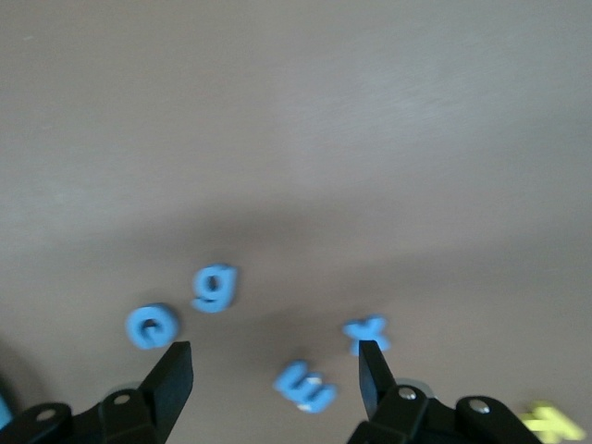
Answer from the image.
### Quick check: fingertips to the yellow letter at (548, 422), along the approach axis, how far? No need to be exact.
The yellow letter at (548, 422): 7 cm.

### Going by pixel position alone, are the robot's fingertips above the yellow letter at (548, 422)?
Yes.

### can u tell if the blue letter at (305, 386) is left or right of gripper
That's right.

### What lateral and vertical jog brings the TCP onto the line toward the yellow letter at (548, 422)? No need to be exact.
Correction is 18 cm to the right and 9 cm down.

